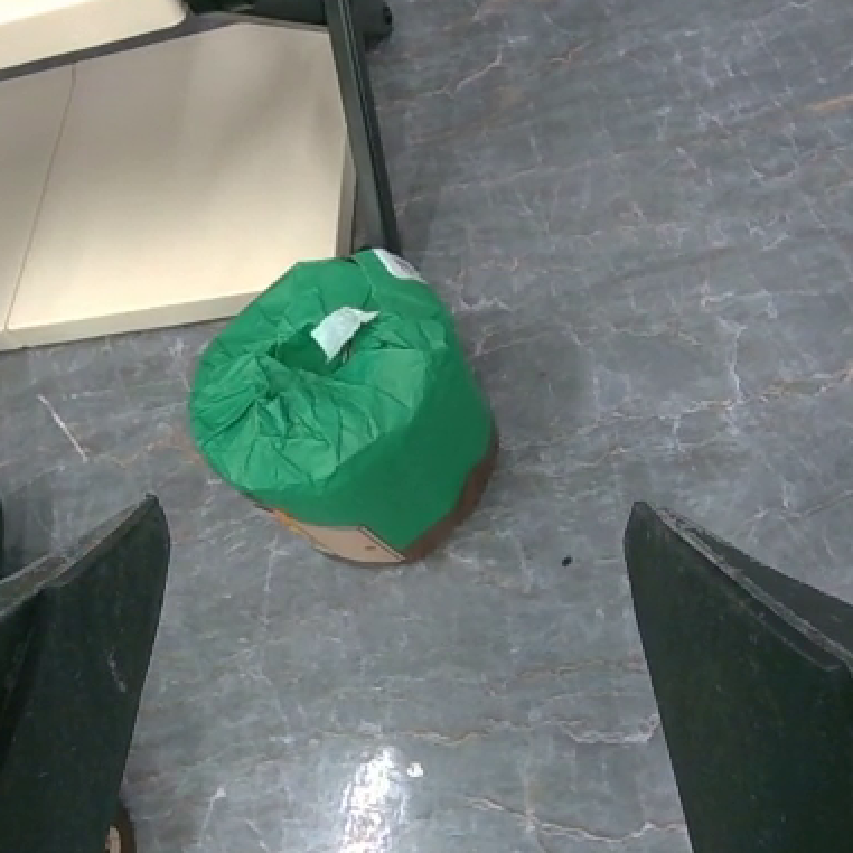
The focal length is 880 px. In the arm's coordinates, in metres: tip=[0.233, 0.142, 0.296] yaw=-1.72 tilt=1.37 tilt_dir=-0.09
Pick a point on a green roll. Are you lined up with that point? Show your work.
Green roll: pixel (336, 401)
Going straight down, the gripper lands at: (589, 739)
Offset right in the image ≈ -0.073 m
Offset up in the image ≈ 0.116 m
Image right, in the arm's axes = (cos(yaw), sin(yaw)) = (cos(-1.72), sin(-1.72)) = (-0.149, -0.989)
Image up, in the arm's axes = (-sin(yaw), cos(yaw)) = (0.989, -0.149)
Move = offset right * image right + offset up * image up = -0.073 * (-0.149, -0.989) + 0.116 * (0.989, -0.149) = (0.126, 0.055) m
Goal = tip + move = (0.233, 0.142) + (0.126, 0.055) = (0.359, 0.197) m
Length of the move = sqrt(0.126^2 + 0.055^2) = 0.137 m
Lined up (within 0.02 m)? 0.137 >= 0.02, so no
